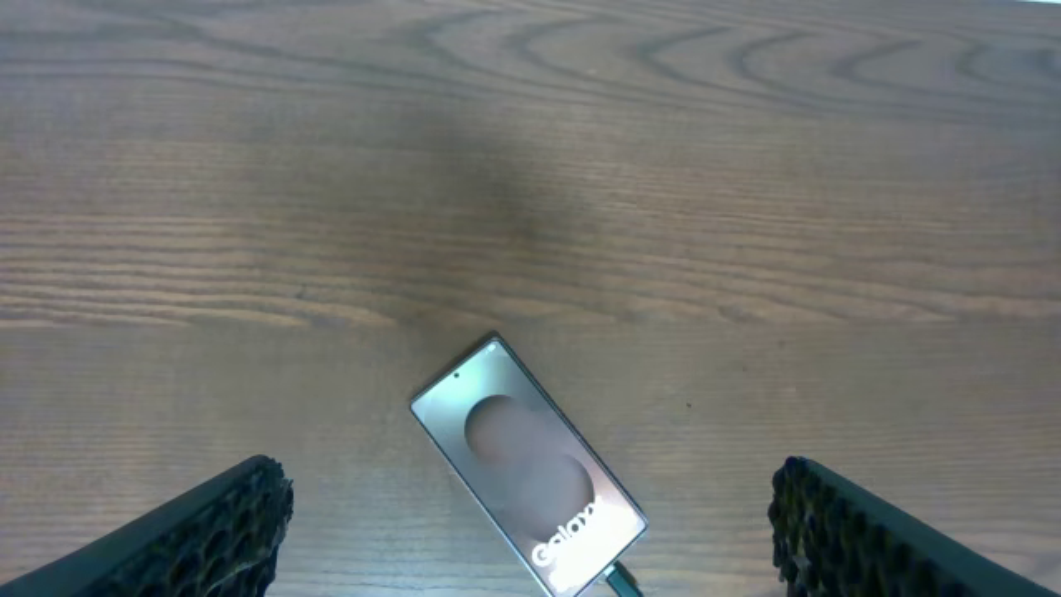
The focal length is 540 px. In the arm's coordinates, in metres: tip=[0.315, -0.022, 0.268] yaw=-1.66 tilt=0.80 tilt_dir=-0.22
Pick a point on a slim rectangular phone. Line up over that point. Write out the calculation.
Slim rectangular phone: pixel (569, 519)
Going straight down, the gripper lands at: (475, 488)
Offset right in the image ≈ 0.061 m
Offset up in the image ≈ -0.018 m
Image right, in the arm's axes = (cos(yaw), sin(yaw)) = (cos(-1.66), sin(-1.66)) = (-0.089, -0.996)
Image up, in the arm's axes = (-sin(yaw), cos(yaw)) = (0.996, -0.089)
Move = offset right * image right + offset up * image up = 0.061 * (-0.089, -0.996) + (-0.018) * (0.996, -0.089) = (-0.023, -0.059) m
Goal = tip + move = (0.315, -0.022) + (-0.023, -0.059) = (0.292, -0.081) m
Length of the move = sqrt((-0.023)^2 + (-0.059)^2) = 0.063 m
Lined up before moving (within 0.02 m)? 0.063 >= 0.02, so no
